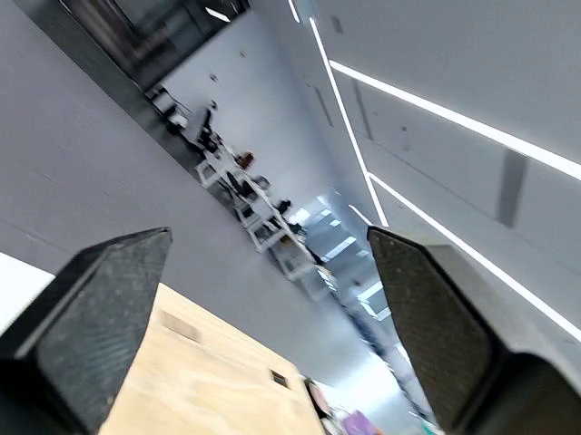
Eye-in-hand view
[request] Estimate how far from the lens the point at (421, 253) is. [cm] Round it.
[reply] 7 centimetres.
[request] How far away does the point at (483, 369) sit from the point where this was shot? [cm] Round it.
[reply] 5 centimetres.
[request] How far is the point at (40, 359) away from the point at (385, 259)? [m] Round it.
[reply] 0.08 metres.
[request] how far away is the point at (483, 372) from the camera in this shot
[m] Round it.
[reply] 0.05 metres.
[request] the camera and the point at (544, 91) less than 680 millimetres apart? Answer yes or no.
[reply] No.
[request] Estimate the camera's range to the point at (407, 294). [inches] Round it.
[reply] 3 inches.
